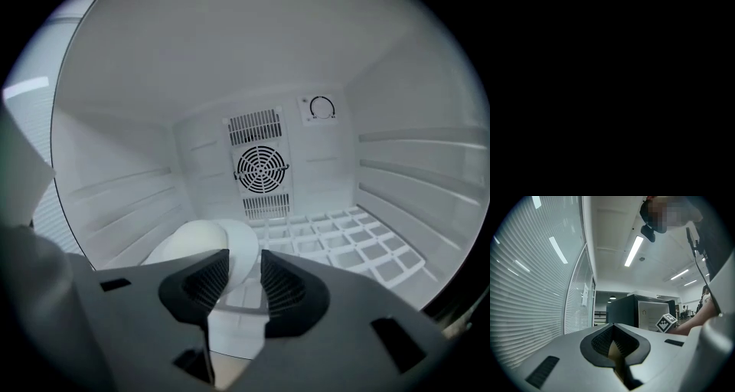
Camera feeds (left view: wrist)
Question: Pixel (312, 128): how much farther than the white grid shelf at pixel (345, 237) in centimeters? Tell me briefly.
Answer: About 4.7 centimeters.

Question: So which is further, pixel (277, 259) or pixel (279, 135)? Tell me briefly.
Answer: Pixel (279, 135).

Question: Which has the lower depth value, pixel (264, 92) or pixel (331, 197)? Tell me briefly.
Answer: Going with pixel (264, 92).

Question: If I'm looking through this camera, how far away is pixel (325, 154) in centimeters? Answer in a sentence.
Answer: That's 17.2 centimeters.

Question: From this vantage point, how far off is pixel (242, 140) in centimeters? Answer in a sentence.
Answer: It's 19.1 centimeters away.

